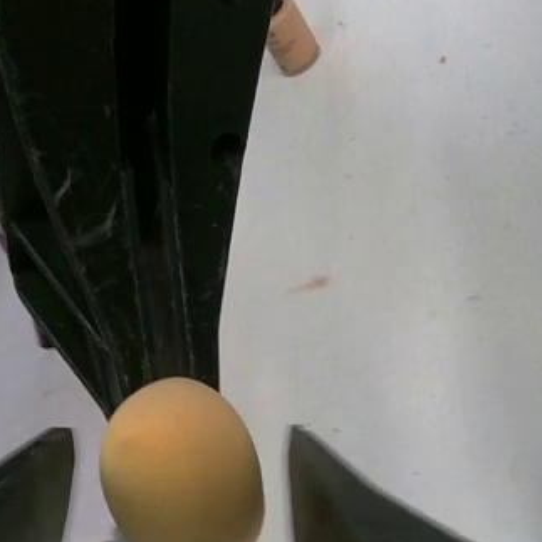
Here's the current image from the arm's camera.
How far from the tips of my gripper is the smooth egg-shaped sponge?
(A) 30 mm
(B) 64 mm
A

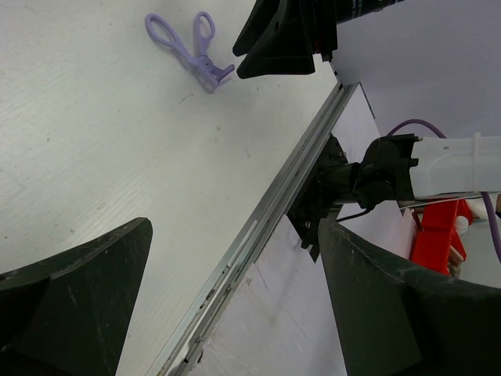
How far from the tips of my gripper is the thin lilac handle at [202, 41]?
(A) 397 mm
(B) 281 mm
B

